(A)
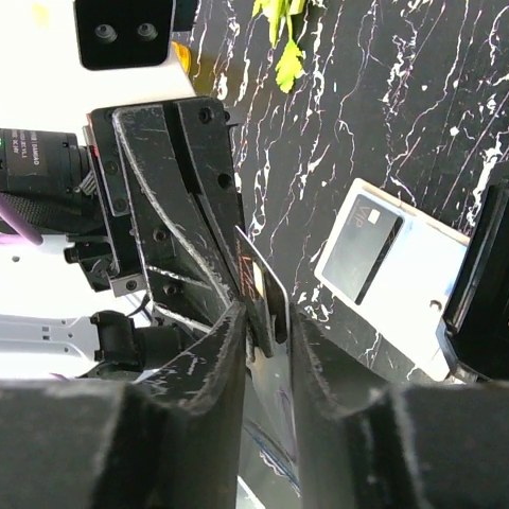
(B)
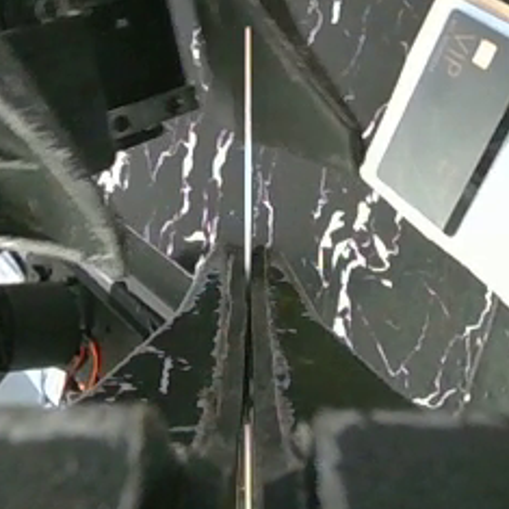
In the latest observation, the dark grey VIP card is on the right.
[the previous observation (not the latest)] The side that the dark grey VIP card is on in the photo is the right.
